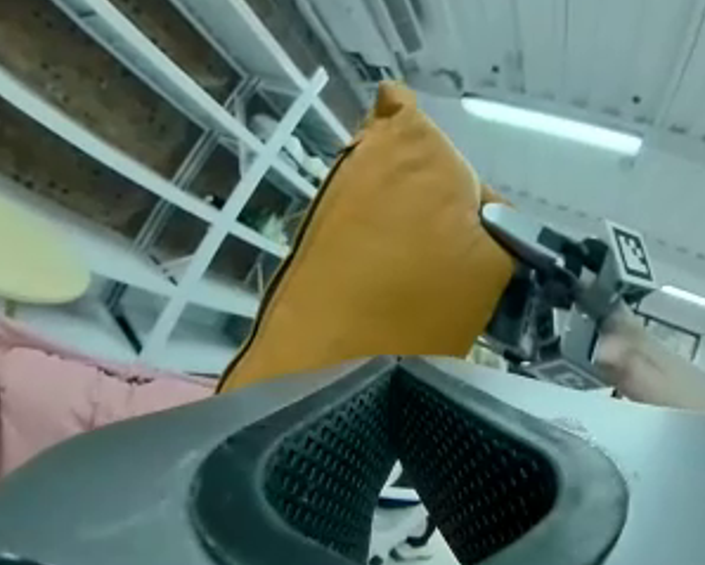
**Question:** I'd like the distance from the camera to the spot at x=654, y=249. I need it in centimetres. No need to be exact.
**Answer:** approx. 333 centimetres

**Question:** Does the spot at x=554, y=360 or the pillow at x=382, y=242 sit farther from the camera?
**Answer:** the spot at x=554, y=360

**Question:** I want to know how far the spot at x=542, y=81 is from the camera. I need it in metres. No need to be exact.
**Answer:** approx. 2.07 metres

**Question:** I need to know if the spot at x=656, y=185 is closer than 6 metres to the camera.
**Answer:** yes

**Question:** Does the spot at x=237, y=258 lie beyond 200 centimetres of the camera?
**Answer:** yes

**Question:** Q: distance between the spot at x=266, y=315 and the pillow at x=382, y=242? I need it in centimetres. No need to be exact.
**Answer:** approx. 9 centimetres

